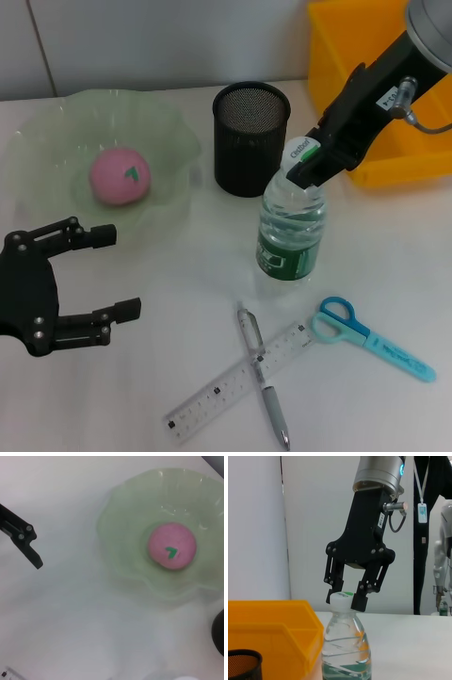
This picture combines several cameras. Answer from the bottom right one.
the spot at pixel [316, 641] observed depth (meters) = 0.534
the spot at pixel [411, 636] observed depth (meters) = 0.680
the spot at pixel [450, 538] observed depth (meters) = 1.985
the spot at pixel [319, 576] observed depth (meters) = 0.924
